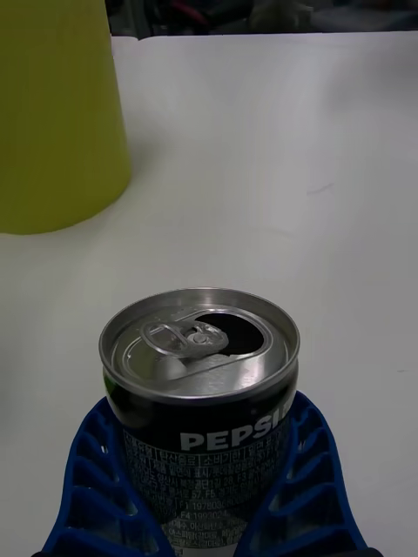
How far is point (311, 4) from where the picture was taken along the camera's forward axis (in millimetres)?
1626

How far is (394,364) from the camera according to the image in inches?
7.73

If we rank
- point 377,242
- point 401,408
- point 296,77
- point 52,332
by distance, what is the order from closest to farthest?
point 401,408 → point 52,332 → point 377,242 → point 296,77

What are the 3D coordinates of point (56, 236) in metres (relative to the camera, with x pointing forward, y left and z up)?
(0.293, 0.130, 0.038)

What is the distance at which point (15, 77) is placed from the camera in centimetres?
20.6

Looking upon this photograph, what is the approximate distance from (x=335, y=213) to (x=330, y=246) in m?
0.041

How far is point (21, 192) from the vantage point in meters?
0.263

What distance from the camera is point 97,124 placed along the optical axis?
263 mm

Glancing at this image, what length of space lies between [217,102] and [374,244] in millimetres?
301

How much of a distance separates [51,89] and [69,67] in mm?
18

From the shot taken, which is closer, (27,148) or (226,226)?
(27,148)

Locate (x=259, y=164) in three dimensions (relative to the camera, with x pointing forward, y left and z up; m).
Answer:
(0.343, -0.051, 0.117)

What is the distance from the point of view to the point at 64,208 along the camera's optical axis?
286 millimetres

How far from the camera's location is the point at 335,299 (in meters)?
0.229

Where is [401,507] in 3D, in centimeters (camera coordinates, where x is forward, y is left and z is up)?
(15.2, -8.7, -10.2)

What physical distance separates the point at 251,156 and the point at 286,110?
11.4 centimetres

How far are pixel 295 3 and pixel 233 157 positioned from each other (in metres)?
1.819

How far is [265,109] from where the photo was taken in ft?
1.386

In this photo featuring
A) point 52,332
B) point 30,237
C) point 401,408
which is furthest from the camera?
point 30,237

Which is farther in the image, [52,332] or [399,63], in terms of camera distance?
[399,63]

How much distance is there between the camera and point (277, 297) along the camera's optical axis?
9.20 inches

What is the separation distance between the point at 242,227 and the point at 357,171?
13.4cm

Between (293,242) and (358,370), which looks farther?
(293,242)
